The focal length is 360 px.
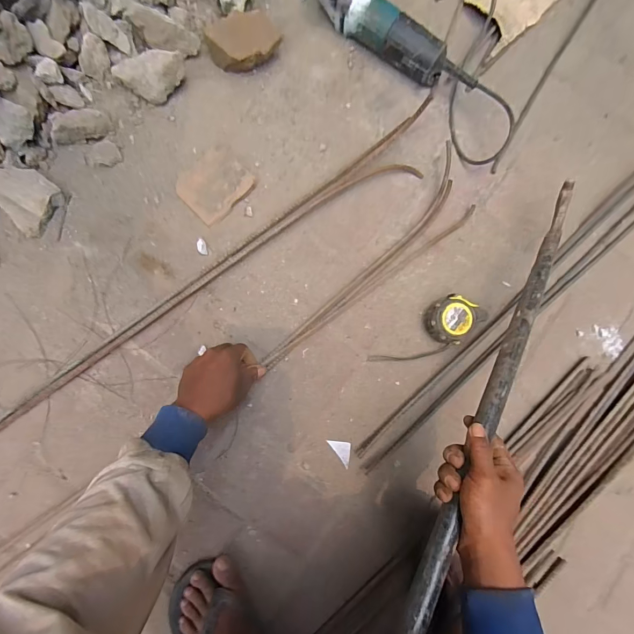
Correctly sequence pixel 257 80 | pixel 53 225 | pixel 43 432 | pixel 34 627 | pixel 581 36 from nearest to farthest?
pixel 34 627 < pixel 43 432 < pixel 53 225 < pixel 257 80 < pixel 581 36

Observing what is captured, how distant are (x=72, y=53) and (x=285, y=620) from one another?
91.3cm

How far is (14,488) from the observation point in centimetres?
47.6

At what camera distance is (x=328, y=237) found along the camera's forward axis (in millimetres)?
621

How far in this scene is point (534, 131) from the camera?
70.6 centimetres

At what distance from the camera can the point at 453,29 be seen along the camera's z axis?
722 mm

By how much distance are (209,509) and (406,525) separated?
1.008 ft

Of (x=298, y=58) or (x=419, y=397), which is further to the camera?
(x=298, y=58)

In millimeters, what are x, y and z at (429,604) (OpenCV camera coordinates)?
(112, 290, 339)

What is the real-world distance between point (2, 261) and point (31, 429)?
0.838 feet

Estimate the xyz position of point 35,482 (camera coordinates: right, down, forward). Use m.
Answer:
(-0.411, 0.243, 0.489)

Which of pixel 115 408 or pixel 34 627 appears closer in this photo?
pixel 34 627

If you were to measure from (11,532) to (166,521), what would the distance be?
1.083 ft

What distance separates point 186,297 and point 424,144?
1.598 ft

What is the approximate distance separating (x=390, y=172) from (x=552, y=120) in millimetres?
325

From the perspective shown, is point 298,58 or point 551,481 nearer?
point 551,481

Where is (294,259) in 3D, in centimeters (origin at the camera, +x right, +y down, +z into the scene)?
(-3.8, -9.0, 60.4)

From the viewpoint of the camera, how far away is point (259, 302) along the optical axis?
58.1 centimetres

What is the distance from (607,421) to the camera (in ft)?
1.955

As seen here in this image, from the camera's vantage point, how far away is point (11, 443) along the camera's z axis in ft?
1.595

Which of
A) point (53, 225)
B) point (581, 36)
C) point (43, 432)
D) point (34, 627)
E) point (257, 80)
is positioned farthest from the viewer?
point (581, 36)

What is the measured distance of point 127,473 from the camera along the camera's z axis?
33.7cm

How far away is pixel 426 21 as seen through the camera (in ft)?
2.386
